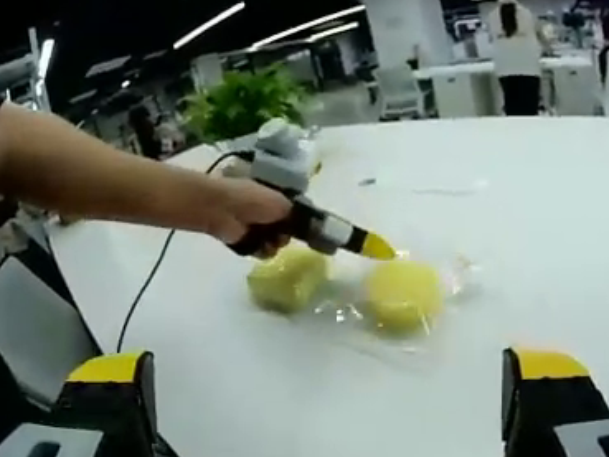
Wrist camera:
* **gripper opening for the yellow silicone block near 406,294 (millimetres):** 76
* **more remote of the yellow silicone block near 406,294 and the potted plant near 230,109:** potted plant
* **the potted plant near 230,109 to the yellow silicone block near 406,294 dist (millimetres):** 796
